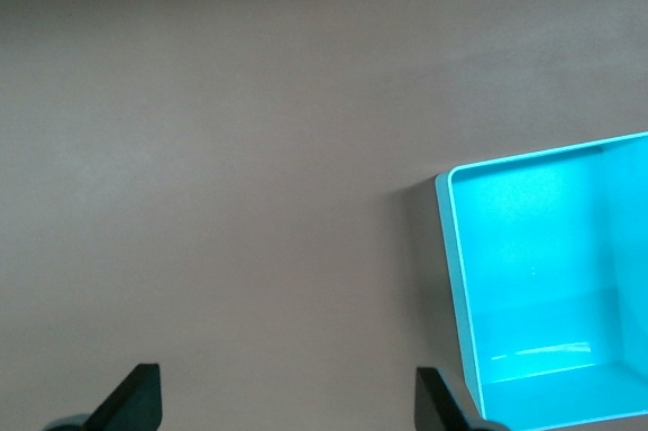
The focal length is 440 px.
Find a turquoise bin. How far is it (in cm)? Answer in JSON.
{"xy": [560, 240], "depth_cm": 58.2}
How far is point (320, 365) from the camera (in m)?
0.604
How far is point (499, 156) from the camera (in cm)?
56.9
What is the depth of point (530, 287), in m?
0.590
